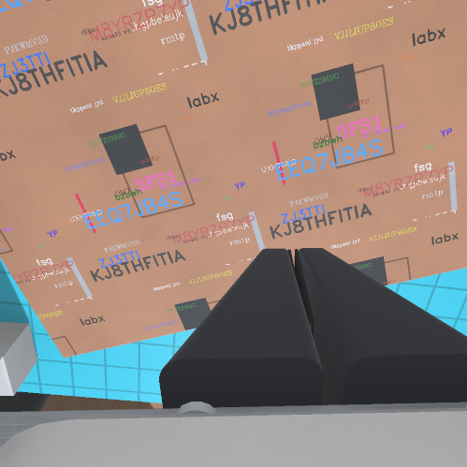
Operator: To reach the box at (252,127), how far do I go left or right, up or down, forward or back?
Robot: Left 1.1 cm, up 2.5 cm and forward 5.7 cm
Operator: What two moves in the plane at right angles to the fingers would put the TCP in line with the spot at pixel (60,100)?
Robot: Left 8.0 cm and up 3.5 cm
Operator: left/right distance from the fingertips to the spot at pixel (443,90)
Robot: Right 5.9 cm
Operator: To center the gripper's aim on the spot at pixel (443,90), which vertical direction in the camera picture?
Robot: Up
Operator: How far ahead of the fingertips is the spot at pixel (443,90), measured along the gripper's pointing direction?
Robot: Approx. 5.7 cm
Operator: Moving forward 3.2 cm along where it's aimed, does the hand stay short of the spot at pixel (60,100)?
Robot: Yes
